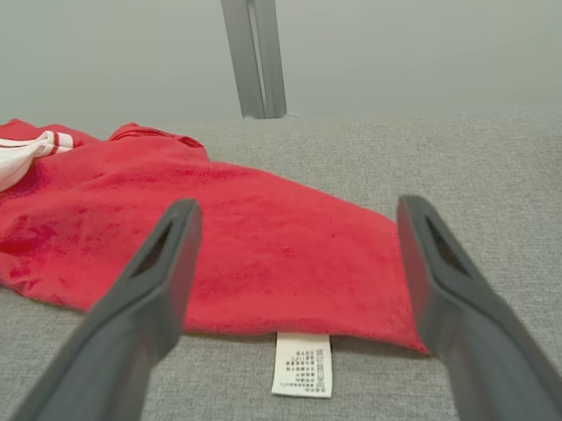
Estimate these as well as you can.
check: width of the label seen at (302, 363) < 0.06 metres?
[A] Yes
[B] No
A

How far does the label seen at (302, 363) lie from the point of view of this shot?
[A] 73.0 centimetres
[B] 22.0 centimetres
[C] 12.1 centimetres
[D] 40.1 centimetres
B

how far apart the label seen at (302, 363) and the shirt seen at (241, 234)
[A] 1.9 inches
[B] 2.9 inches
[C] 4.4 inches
B

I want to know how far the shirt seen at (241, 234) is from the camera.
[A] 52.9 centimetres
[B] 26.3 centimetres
B

